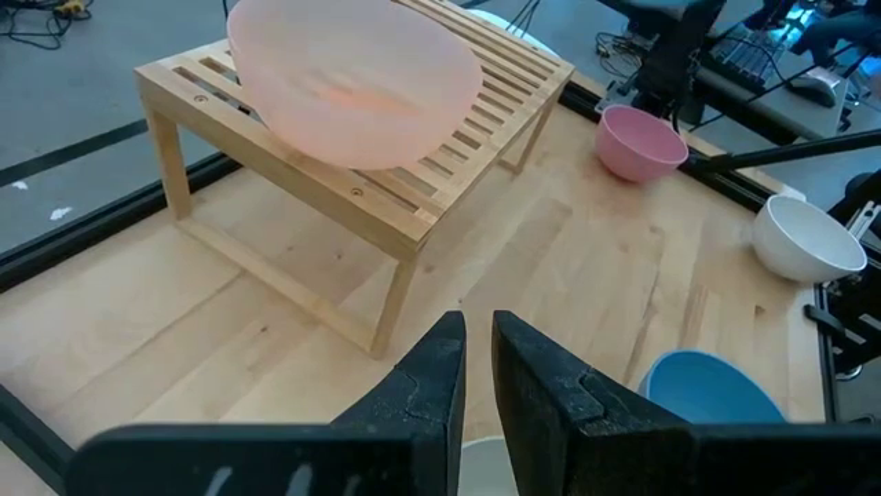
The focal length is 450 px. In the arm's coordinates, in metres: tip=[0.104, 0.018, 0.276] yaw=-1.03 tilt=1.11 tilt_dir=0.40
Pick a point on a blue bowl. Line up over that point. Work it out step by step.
Blue bowl: at (695, 385)
Going straight down, the gripper lands: below the picture
Offset right in the picture ≈ 0.315 m
Offset up in the picture ≈ 0.141 m
Picture right, in the arm's axes = (cos(yaw), sin(yaw)) = (cos(-1.03), sin(-1.03)) = (0.515, -0.857)
Picture up, in the arm's axes = (-sin(yaw), cos(yaw)) = (0.857, 0.515)
Move = offset right × picture right + offset up × picture up = 0.315 × (0.515, -0.857) + 0.141 × (0.857, 0.515) = (0.283, -0.197) m
Goal = tip + move = (0.104, 0.018) + (0.283, -0.197) = (0.387, -0.179) m
Distance to move = √(0.283² + (-0.197)²) = 0.345 m
Lined up to begin with (within 0.02 m)? 0.345 ≥ 0.02, so no
